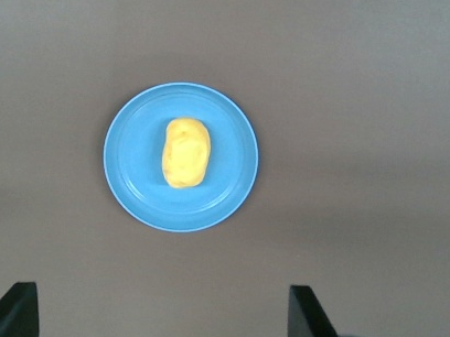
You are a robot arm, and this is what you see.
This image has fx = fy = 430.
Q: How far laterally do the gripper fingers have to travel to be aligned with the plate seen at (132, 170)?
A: 6.8 centimeters left
